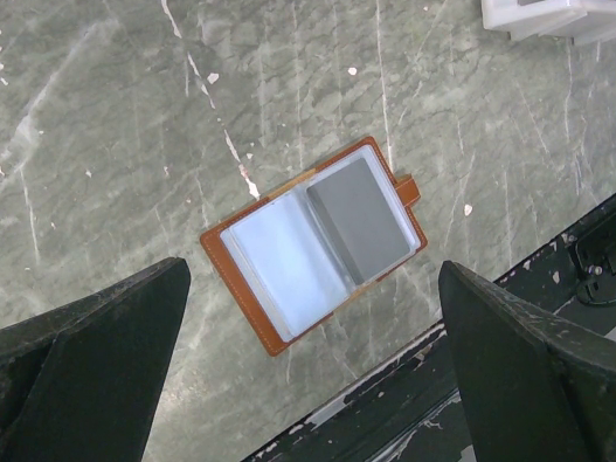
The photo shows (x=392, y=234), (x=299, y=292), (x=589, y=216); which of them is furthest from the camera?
(x=589, y=216)

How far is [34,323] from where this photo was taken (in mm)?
95

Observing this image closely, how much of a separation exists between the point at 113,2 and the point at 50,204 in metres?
0.137

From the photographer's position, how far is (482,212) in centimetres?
41.2

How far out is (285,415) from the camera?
1.136ft

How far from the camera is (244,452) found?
33.6 cm

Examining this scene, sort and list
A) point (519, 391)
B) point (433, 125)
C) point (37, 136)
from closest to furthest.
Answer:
point (519, 391) → point (37, 136) → point (433, 125)

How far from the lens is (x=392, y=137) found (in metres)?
0.377

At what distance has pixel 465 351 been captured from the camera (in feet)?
0.405

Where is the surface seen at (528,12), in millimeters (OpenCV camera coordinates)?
(184, -182, 363)

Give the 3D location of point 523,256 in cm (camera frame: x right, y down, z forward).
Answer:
(20.7, 2.5, 43.1)

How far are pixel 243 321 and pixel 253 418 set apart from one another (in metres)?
0.071

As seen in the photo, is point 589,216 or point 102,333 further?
point 589,216

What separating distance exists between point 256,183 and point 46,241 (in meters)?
0.139

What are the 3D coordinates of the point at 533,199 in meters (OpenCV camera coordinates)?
(0.221, -0.031, 0.436)

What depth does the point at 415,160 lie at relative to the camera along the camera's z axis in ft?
1.264

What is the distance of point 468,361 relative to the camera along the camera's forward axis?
4.79 inches

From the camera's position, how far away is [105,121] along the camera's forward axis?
299 mm

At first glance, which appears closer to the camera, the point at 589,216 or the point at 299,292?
the point at 299,292

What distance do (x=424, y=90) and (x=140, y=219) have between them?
0.254 metres

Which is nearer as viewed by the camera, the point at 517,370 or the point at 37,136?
the point at 517,370

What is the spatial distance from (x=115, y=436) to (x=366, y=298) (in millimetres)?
277

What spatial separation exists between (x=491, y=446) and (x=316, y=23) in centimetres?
32.6
